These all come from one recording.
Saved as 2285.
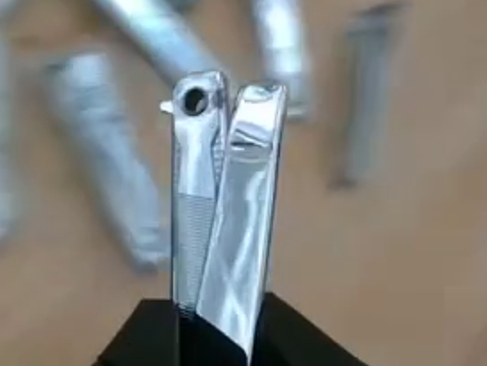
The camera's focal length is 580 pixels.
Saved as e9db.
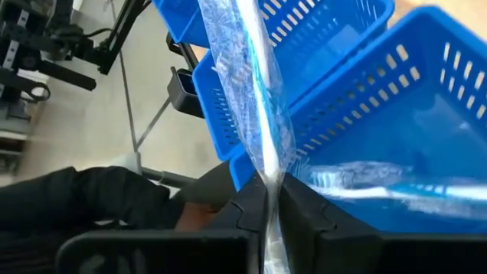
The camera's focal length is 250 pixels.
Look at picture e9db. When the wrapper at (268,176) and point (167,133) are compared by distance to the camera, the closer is the wrapper at (268,176).
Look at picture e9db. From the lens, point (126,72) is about 320.6 cm away.
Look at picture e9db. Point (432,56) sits 13.2 cm from the camera.
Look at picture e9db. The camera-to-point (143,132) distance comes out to 250.9 cm.
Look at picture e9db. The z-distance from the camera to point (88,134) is 371.6 cm.
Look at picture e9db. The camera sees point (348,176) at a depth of 18.3 cm.
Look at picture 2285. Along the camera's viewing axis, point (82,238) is 17.3 cm out.
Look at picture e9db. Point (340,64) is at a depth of 15.0 cm.
